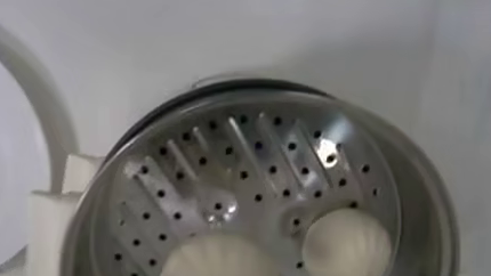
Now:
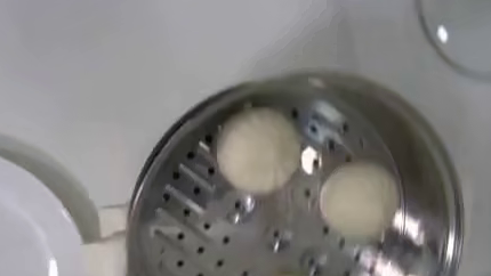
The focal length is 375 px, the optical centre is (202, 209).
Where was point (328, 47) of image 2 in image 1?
[387, 65]
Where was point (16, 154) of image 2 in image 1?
[7, 52]
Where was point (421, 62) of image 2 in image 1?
[476, 119]
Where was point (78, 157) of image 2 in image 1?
[74, 82]
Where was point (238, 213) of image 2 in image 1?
[214, 215]
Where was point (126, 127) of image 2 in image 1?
[137, 68]
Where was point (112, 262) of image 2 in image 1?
[58, 225]
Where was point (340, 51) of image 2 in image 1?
[398, 75]
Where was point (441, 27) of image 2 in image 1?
out of view
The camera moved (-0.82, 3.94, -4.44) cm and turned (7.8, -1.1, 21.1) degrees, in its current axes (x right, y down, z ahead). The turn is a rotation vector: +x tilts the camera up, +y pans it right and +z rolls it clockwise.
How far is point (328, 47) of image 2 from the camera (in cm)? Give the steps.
In image 1: (387, 65)
Lens distortion: small
Corrected for the turn = (387, 65) rotated by (-7.8, 1.1, -21.1) degrees = (333, 64)
Disparity in y = 64 - 47 = 17 px
Pixels from centre = 64 - 209 = -145 px
Depth = (focal length * move down - pixels from centre * move ahead) / disparity = (375 * 3.94 - (-145) * (-4.44)) / 17 = (1477.5 - 643.8) / 17 = 833.7 / 17 = 49.0 cm
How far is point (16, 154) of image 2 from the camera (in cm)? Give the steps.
In image 1: (7, 52)
Lens distortion: small
Corrected for the turn = (7, 52) rotated by (-7.8, 1.1, -21.1) degrees = (-10, 184)
Disparity in y = 184 - 154 = 30 px
Pixels from centre = 184 - 209 = -25 px
Depth = (focal length * move down - pixels from centre * move ahead) / disparity = (375 * 3.94 - (-25) * (-4.44)) / 30 = (1477.5 - 111) / 30 = 1366.5 / 30 = 45.5 cm
